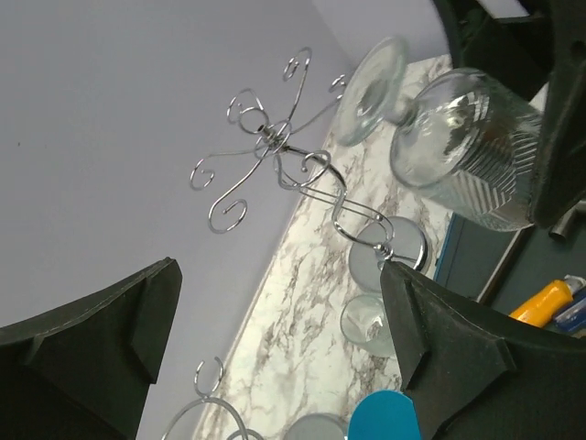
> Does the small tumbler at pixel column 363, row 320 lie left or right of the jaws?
right
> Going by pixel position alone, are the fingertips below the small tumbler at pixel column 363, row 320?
no
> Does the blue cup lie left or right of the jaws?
right
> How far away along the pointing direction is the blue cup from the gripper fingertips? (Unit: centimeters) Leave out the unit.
0.6
